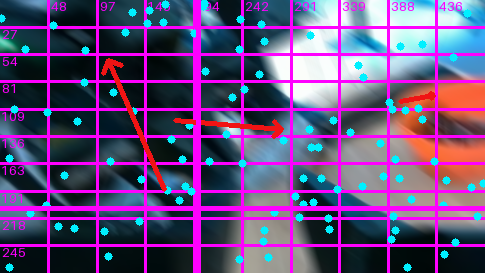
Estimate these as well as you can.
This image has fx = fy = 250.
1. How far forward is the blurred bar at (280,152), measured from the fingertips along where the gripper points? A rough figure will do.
5 centimetres
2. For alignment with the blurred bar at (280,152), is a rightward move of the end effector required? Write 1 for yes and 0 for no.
1
